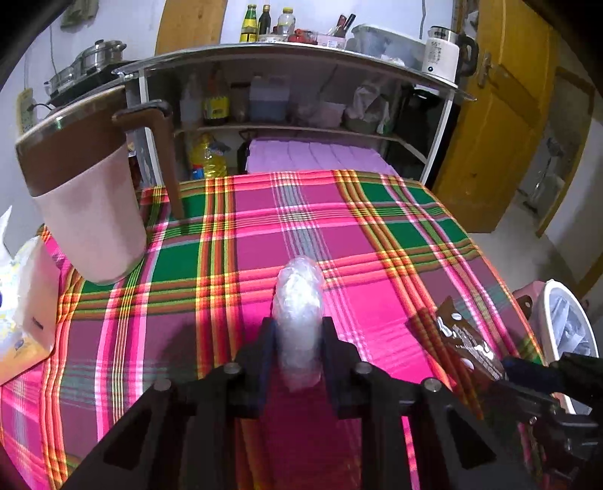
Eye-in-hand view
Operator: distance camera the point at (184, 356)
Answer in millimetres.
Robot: Measured from the camera, the point at (184, 356) is 117 mm away.
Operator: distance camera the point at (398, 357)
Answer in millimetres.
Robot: Measured from the camera, the point at (398, 357) is 129 mm away.
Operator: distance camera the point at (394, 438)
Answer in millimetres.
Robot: Measured from the camera, the point at (394, 438) is 45 mm away.
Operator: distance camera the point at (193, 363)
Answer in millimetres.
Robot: Measured from the camera, the point at (193, 363) is 115 mm away.
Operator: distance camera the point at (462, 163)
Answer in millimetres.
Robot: Measured from the camera, the point at (462, 163) is 764 mm away.
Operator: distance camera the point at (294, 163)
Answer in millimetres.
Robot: Measured from the camera, the point at (294, 163) is 716 mm away.
